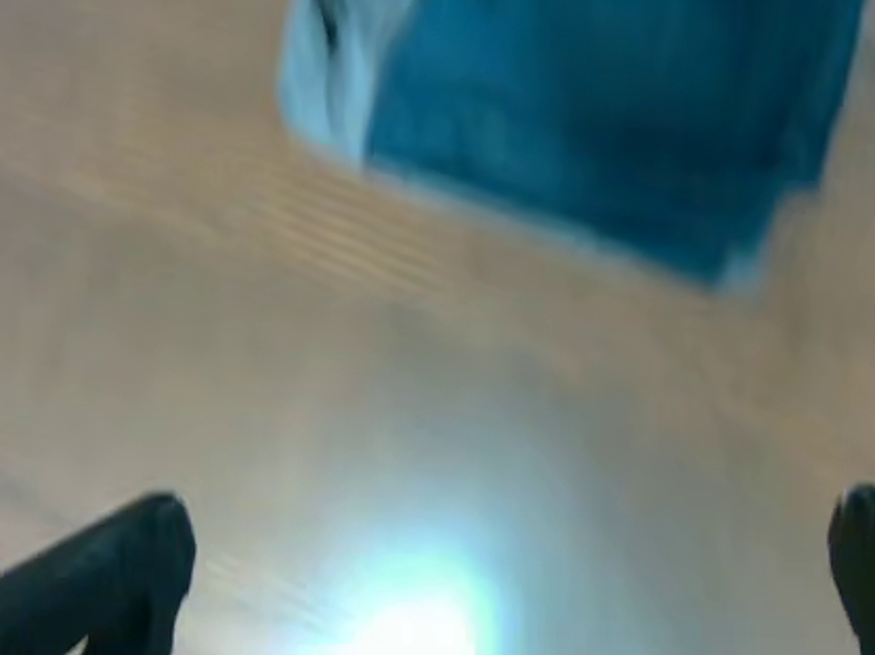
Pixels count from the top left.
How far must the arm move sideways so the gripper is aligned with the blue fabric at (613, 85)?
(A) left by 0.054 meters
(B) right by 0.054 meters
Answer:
B
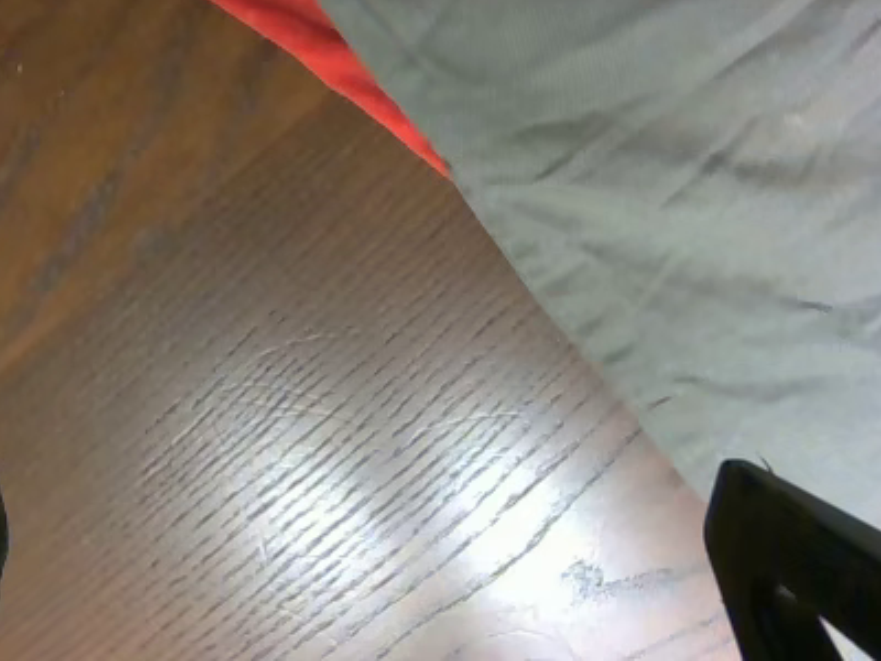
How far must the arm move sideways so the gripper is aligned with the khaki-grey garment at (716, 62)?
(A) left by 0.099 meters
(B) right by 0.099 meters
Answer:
B
